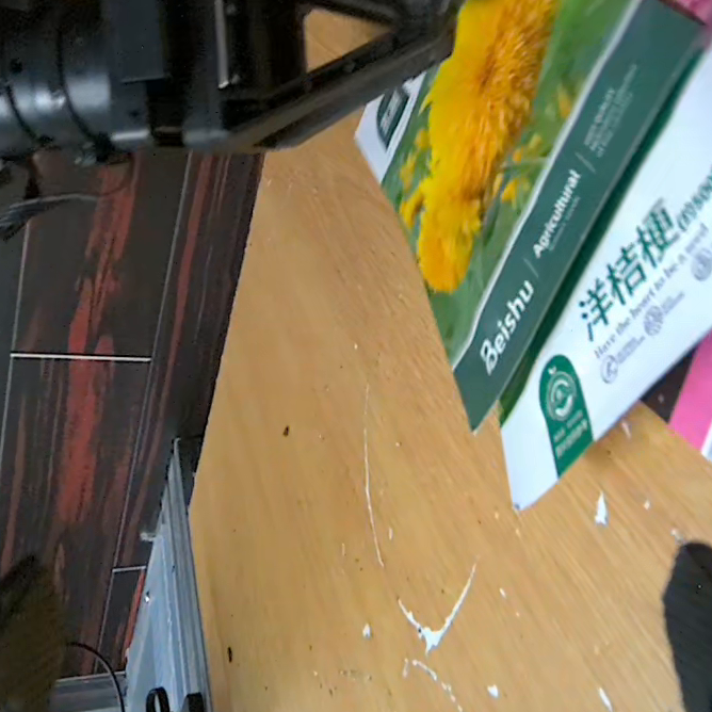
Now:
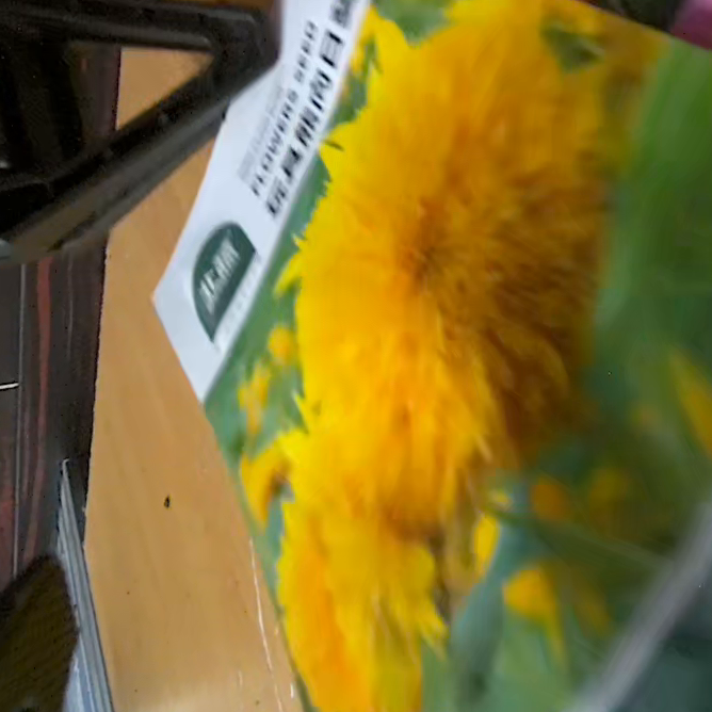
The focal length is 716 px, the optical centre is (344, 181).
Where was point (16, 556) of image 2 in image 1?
[123, 522]
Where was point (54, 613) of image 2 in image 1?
on the gripper
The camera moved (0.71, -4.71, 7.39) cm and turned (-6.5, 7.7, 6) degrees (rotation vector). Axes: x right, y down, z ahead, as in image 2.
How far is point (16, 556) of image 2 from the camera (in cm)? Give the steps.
In image 1: (123, 522)
Lens distortion: small, but non-square pixels can throw off triangulation
Depth ≈ 61.5 cm
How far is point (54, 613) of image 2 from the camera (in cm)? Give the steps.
In image 1: it moves with the camera, so can't triangulate
Depth ≈ 9.3 cm
